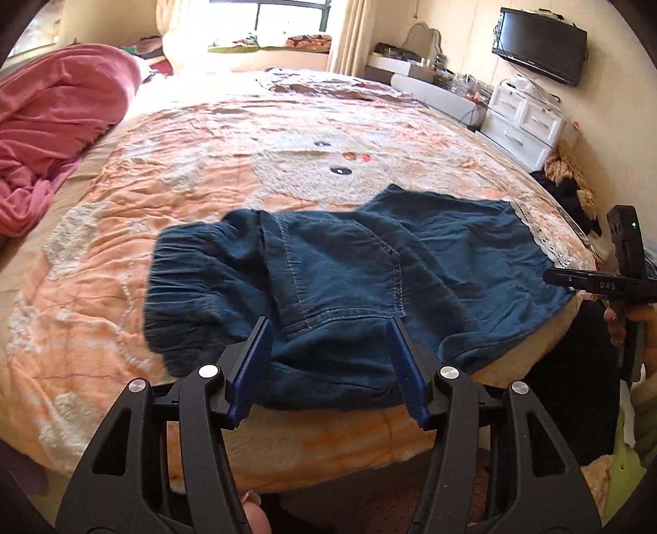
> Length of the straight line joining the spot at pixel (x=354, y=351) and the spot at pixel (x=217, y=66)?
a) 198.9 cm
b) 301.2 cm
b)
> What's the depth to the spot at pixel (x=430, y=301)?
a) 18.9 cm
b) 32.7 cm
a)
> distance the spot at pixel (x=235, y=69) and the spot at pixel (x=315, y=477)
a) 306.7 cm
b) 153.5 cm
a)
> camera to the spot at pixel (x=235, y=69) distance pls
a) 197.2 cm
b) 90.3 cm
a)
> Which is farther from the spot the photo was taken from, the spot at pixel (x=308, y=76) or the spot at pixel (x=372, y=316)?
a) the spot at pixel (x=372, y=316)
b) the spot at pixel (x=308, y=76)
b)
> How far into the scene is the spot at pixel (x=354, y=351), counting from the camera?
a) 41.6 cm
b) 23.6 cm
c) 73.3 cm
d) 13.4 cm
d)
